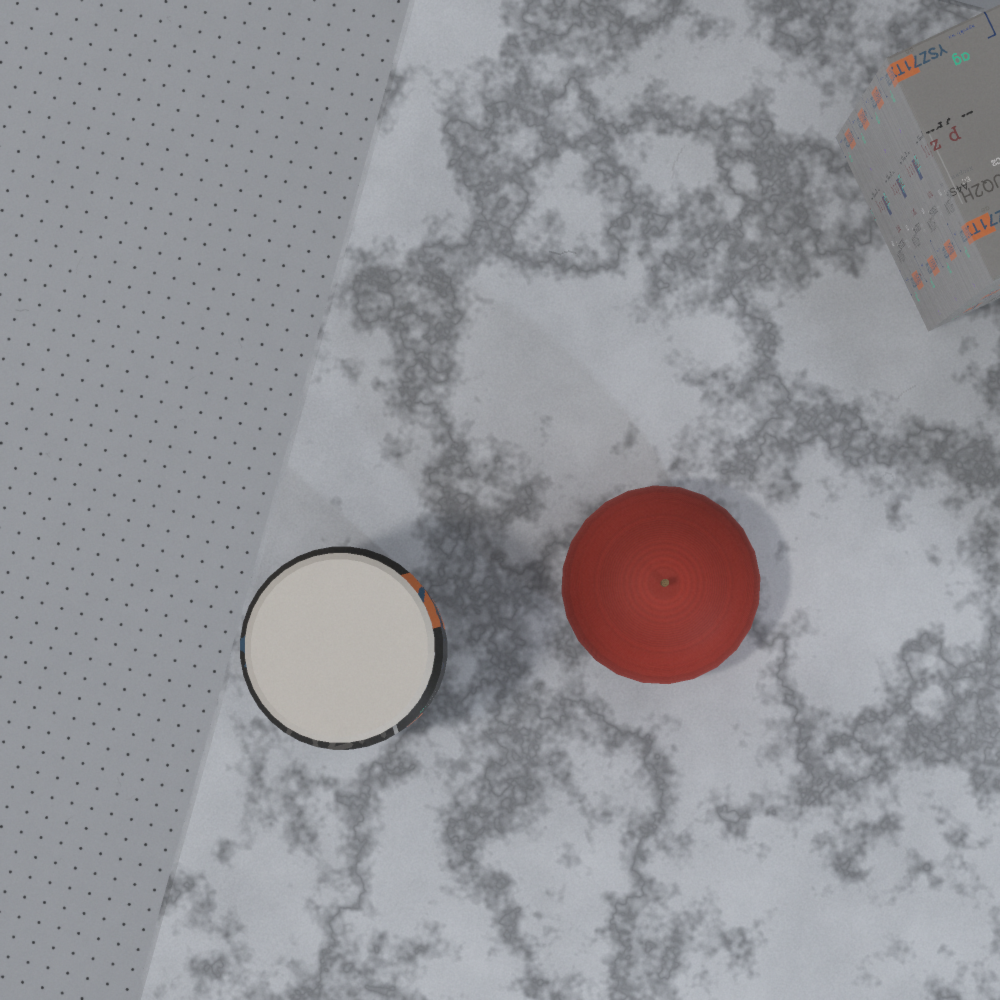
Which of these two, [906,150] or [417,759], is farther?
[417,759]

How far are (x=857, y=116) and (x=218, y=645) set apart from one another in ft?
2.704

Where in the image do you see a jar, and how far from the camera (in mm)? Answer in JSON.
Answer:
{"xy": [342, 648], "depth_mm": 1361}

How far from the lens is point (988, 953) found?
1503mm

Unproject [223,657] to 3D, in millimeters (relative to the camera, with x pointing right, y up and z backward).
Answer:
(-139, -79, -2192)

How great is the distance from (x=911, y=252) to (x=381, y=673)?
24.3 centimetres

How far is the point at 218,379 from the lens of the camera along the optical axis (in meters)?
2.198

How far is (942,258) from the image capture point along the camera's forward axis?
1395mm

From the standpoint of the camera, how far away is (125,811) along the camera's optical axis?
2189 millimetres

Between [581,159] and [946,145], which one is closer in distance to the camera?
[946,145]

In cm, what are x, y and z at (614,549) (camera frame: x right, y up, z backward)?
(3.8, -1.6, -145.1)

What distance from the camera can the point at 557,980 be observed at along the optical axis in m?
1.502

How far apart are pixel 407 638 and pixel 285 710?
44mm

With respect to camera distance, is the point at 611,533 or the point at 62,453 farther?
the point at 62,453

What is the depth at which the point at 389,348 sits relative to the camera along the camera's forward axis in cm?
151.1

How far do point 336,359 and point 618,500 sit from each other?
0.383 feet

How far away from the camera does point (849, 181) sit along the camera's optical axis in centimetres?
151.3

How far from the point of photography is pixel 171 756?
2190 millimetres
